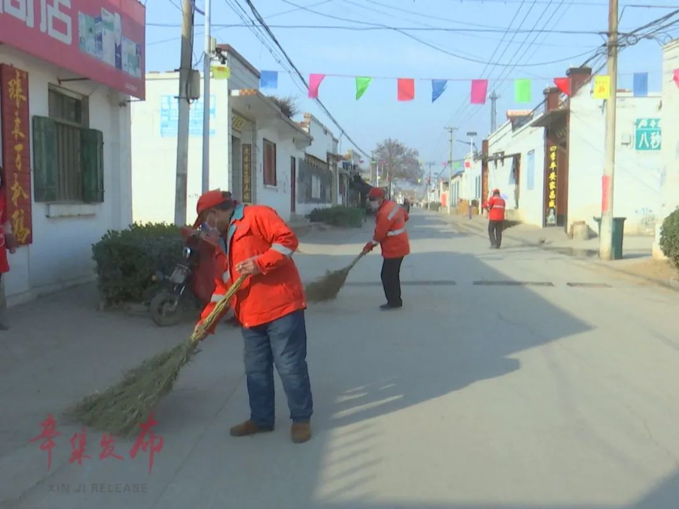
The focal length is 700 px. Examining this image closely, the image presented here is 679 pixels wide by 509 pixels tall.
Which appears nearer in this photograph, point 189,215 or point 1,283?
point 1,283

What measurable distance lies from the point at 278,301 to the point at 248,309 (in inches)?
8.1

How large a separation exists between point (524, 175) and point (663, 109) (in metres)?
17.8

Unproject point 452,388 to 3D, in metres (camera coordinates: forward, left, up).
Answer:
(5.85, -0.95, -1.13)

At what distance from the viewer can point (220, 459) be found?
4344 mm

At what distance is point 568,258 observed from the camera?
17484 millimetres

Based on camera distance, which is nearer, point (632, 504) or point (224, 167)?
point (632, 504)

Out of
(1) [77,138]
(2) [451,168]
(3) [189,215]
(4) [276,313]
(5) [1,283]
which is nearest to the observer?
(4) [276,313]

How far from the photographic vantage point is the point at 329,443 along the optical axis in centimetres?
460

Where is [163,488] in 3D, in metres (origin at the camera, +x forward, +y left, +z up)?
(3.94, 0.99, -1.32)

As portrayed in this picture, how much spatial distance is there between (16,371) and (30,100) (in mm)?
4266

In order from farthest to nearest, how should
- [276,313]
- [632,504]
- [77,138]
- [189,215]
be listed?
[189,215] > [77,138] > [276,313] > [632,504]

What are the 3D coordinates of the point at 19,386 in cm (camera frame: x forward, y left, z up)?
(573, 263, -108)

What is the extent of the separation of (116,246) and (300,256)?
8.94 meters

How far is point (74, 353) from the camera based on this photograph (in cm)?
686

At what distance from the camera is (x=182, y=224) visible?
11266mm

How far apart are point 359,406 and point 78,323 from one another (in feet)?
13.8

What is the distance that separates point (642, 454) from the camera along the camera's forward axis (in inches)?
173

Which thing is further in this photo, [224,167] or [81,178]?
[224,167]

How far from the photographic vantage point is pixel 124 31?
36.1ft

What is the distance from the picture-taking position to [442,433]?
4.77m

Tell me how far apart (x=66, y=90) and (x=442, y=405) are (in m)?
7.45

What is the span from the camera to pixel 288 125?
24.6 meters
